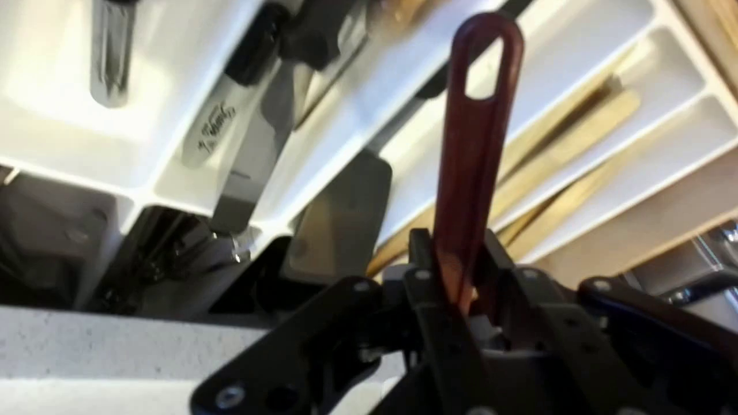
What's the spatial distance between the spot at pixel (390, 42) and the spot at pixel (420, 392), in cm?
about 19.3 cm
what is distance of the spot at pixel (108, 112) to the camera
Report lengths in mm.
about 276 mm
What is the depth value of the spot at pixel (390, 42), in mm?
about 230 mm
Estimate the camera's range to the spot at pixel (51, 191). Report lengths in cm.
about 29.9 cm
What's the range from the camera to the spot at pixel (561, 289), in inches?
about 4.9 in
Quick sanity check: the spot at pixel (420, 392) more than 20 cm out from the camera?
no
